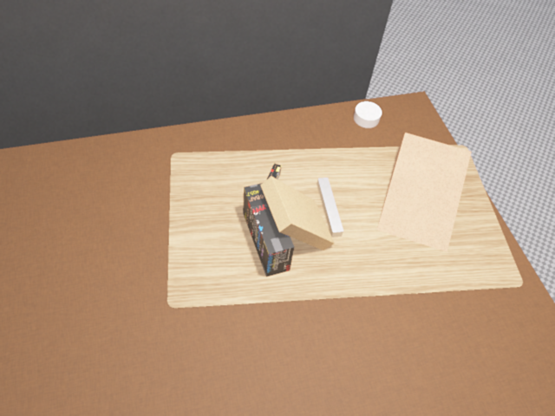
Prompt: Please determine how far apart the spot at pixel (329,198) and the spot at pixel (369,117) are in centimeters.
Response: approximately 23 centimeters

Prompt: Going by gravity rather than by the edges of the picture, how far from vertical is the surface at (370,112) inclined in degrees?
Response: approximately 90°

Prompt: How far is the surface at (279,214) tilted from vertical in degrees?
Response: approximately 48°

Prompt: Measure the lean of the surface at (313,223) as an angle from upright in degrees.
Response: approximately 42°

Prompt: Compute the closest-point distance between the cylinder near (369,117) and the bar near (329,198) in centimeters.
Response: approximately 17 centimeters

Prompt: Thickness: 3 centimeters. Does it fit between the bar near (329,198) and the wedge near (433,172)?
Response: yes

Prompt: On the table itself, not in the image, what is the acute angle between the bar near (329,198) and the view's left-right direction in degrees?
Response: approximately 80°

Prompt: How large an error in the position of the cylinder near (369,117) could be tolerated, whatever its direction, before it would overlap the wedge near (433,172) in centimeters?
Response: approximately 8 centimeters

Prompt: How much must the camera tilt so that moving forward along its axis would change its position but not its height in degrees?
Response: approximately 54°

